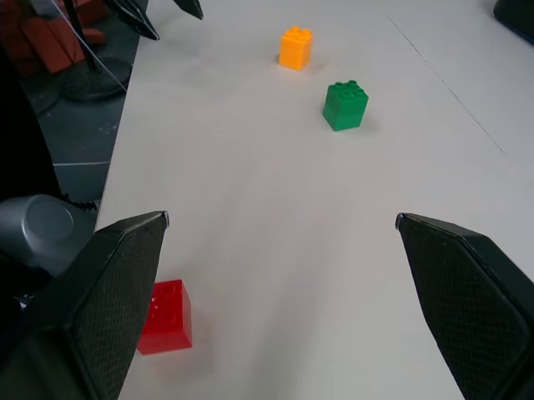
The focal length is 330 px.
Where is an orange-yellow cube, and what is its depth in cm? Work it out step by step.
Pixel: (297, 41)
Edge pixels: (292, 68), (299, 27)
Apparent size = sqrt((299 - 292)^2 + (68 - 27)^2) = 42 px
True size ≈ 5.0 cm
Distance = focal length * true size / apparent size = 330 * 5.0 / 42 = 39.3 cm
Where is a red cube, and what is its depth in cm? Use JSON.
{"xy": [165, 332], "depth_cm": 17.4}
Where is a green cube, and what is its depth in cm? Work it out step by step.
Pixel: (345, 103)
Edge pixels: (339, 130), (351, 80)
Apparent size = sqrt((351 - 339)^2 + (130 - 80)^2) = 51 px
True size ≈ 5.1 cm
Distance = focal length * true size / apparent size = 330 * 5.1 / 51 = 33.0 cm
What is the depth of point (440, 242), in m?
0.077
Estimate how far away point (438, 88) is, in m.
0.394
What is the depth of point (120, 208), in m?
0.272
